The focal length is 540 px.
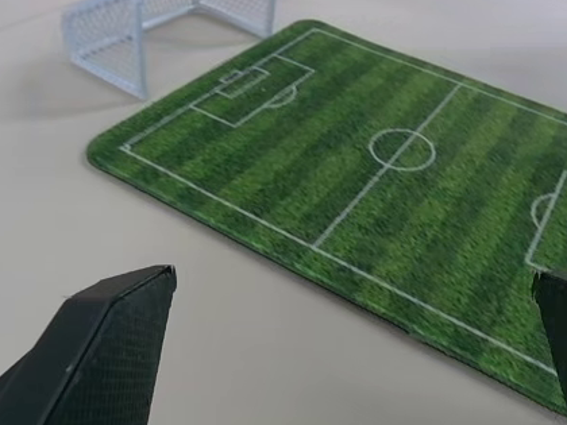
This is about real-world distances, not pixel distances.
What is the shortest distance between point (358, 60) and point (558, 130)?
12.7 cm

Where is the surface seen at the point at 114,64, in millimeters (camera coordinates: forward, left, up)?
(313, 95, 84)

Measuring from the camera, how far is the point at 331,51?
344mm

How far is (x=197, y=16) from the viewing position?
0.375 metres

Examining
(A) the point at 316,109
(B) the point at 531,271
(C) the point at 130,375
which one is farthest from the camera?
(A) the point at 316,109

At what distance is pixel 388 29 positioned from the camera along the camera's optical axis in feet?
1.240

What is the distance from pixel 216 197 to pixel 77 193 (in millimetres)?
60

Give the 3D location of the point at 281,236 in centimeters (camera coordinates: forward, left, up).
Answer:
(21.9, 0.1, -1.0)

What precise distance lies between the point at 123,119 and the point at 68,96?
3.8 cm

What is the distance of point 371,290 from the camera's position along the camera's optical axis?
0.198m

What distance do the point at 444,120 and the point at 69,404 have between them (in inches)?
10.51

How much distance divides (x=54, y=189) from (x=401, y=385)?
0.168 meters

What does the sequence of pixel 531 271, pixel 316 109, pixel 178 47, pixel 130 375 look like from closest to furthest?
pixel 130 375, pixel 531 271, pixel 316 109, pixel 178 47

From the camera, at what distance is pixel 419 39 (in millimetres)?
367

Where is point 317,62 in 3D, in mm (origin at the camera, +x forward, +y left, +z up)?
(332, -21, 91)

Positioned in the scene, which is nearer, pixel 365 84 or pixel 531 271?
pixel 531 271

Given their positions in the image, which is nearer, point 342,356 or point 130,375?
point 130,375

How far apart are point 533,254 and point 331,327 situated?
3.74 inches

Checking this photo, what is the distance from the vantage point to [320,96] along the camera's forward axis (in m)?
0.304

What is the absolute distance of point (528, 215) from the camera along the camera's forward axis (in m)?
0.235

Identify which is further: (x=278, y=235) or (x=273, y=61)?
(x=273, y=61)

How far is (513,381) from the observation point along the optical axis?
6.67 inches

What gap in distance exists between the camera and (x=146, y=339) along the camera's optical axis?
8.6cm
